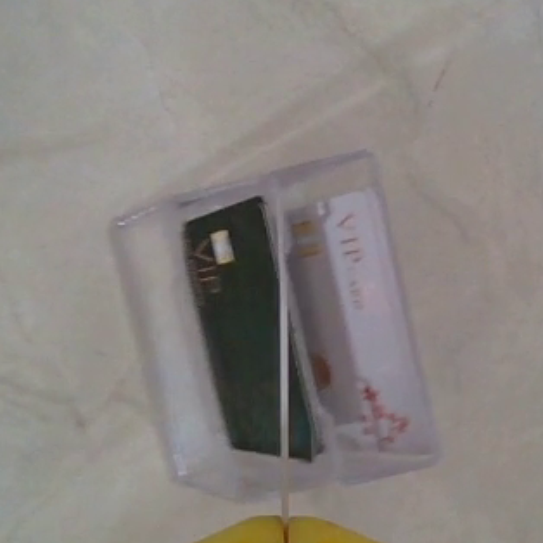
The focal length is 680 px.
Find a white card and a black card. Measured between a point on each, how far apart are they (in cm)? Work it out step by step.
White card: pixel (362, 334), depth ≈ 22.2 cm
Black card: pixel (241, 325), depth ≈ 23.6 cm
Difference in the image plane ≈ 4.0 cm
Depth difference = 23.6 - 22.2 = 1.4 cm
Total distance = sqrt(difference in the image plane^2 + depth difference^2) = sqrt(4.0^2 + 1.4^2) = 4.2 cm
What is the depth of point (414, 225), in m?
0.283
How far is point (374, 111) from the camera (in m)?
0.278
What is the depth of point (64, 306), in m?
0.252
